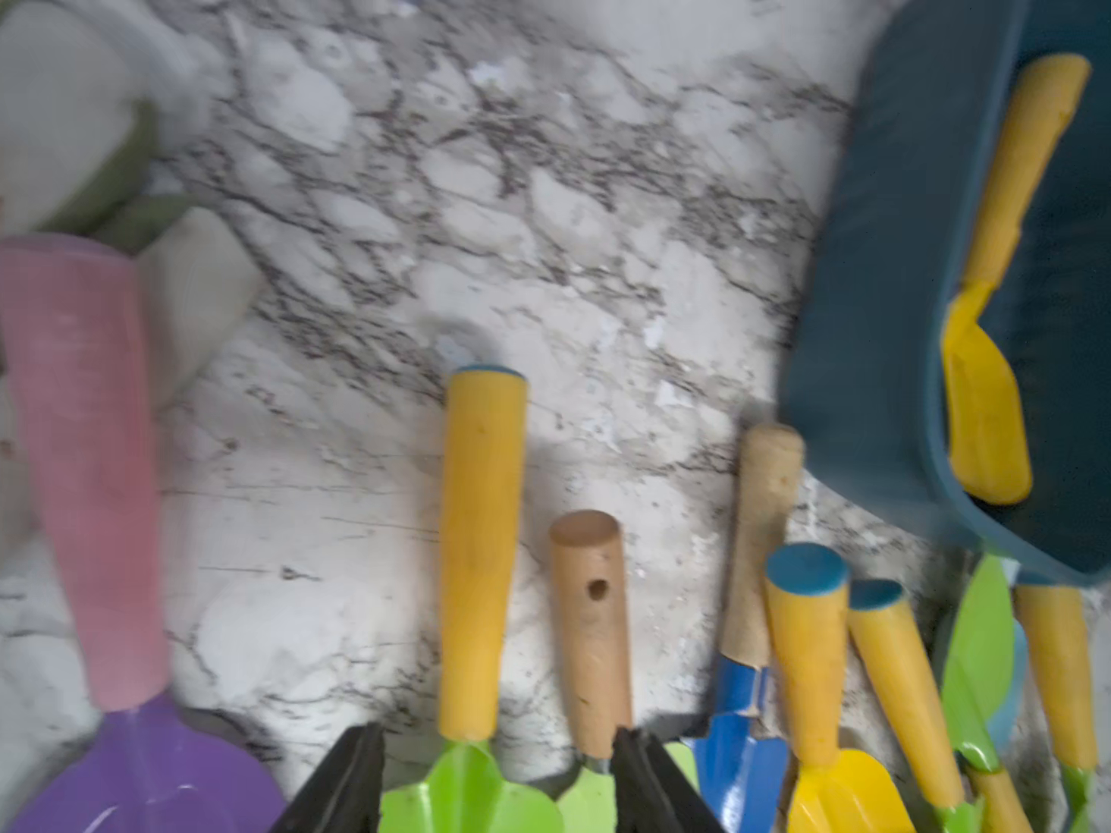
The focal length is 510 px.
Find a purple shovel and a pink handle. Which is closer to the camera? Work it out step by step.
Purple shovel: pixel (137, 832), depth ≈ 13.5 cm
Pink handle: pixel (61, 282), depth ≈ 10.4 cm
Compare the depths: 10.4 < 13.5
Closer to the camera: pink handle
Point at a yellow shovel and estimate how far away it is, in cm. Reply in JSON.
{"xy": [987, 422], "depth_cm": 25.3}
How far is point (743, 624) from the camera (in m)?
0.202
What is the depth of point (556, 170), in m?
0.182
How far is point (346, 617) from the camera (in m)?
0.162
